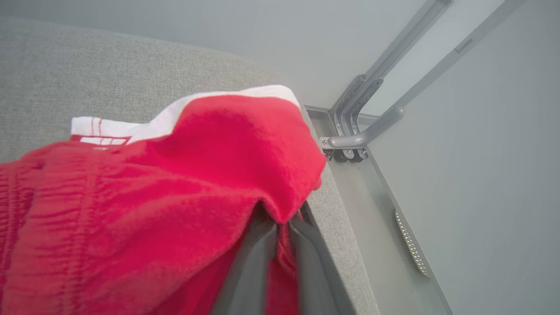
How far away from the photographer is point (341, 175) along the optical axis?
0.72 metres

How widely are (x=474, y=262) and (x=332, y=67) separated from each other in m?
0.56

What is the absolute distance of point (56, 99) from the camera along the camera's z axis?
0.513 ft

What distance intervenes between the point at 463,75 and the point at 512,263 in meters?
0.38

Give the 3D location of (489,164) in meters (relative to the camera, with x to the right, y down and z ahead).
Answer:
(0.411, 0.014, 0.407)

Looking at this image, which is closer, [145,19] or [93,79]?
[93,79]

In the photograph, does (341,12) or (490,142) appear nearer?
(490,142)

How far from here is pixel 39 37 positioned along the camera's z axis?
0.19m

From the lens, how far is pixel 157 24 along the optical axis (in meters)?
0.43

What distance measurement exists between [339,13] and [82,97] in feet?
1.67

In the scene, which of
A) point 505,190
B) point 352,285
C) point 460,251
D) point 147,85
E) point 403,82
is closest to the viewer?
point 352,285

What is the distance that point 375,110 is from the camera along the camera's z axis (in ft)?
2.62

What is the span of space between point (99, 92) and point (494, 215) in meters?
0.63

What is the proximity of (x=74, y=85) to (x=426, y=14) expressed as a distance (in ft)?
2.26

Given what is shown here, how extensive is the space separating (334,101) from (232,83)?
55.2cm

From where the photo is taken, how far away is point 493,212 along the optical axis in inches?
15.74

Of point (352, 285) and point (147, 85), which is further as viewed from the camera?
point (147, 85)

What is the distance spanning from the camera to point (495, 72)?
399mm

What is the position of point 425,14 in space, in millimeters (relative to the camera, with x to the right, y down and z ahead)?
(358, -347, 509)

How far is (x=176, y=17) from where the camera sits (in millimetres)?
429

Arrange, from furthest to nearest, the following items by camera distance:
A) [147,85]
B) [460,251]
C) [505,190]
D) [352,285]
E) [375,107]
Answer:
[375,107] > [460,251] > [505,190] > [147,85] > [352,285]

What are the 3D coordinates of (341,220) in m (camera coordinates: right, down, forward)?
(0.060, 0.061, 0.207)

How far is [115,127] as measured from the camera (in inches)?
6.16
